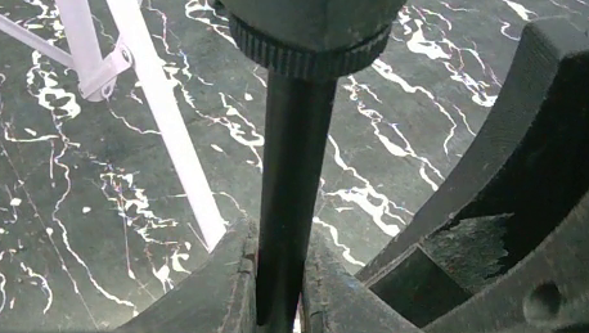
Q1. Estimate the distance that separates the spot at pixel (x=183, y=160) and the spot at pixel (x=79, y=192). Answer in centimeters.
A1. about 12.6 centimeters

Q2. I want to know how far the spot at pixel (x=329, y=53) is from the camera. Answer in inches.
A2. about 2.8 inches

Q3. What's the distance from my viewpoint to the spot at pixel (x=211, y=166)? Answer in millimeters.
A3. about 404 millimeters

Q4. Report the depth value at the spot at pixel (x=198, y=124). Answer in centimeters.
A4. about 42.9 centimeters

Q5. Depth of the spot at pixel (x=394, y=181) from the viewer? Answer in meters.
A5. about 0.407 meters

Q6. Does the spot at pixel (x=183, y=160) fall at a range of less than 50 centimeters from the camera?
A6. yes

